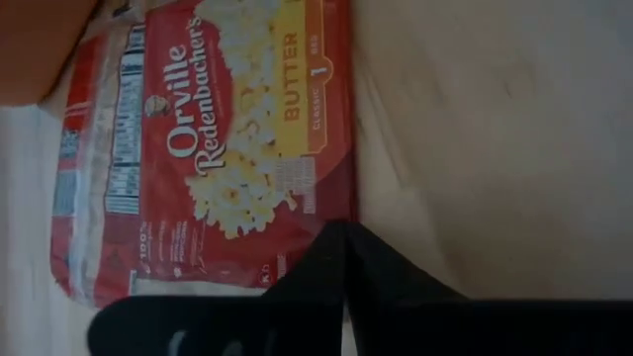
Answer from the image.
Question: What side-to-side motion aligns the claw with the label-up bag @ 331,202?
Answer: 0.2 in left

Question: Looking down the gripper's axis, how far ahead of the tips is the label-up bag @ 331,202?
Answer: 0.3 in

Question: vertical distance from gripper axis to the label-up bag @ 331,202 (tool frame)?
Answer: 0.4 in up

